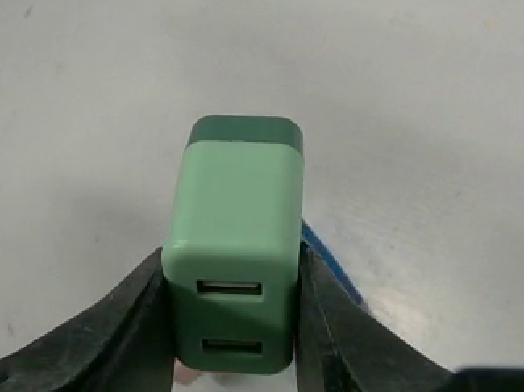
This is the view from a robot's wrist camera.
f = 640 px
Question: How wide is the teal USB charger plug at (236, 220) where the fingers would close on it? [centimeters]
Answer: Close to 2.5 centimeters.

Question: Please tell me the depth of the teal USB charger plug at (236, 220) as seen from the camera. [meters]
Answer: Maybe 0.122 meters.

